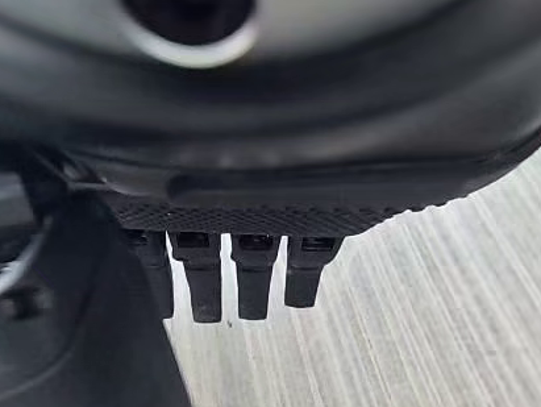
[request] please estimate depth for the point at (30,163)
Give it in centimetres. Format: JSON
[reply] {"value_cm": 5.5}
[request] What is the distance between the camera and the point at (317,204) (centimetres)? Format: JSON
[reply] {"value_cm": 7.4}
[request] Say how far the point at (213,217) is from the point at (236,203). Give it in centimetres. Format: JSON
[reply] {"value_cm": 1.3}
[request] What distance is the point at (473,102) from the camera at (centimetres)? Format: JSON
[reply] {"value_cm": 5.9}
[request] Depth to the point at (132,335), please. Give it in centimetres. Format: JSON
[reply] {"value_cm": 6.3}
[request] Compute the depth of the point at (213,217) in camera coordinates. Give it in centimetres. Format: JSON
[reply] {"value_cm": 8.6}
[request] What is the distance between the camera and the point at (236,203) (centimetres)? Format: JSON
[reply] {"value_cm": 7.4}
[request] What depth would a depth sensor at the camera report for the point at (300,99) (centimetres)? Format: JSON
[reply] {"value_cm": 5.7}
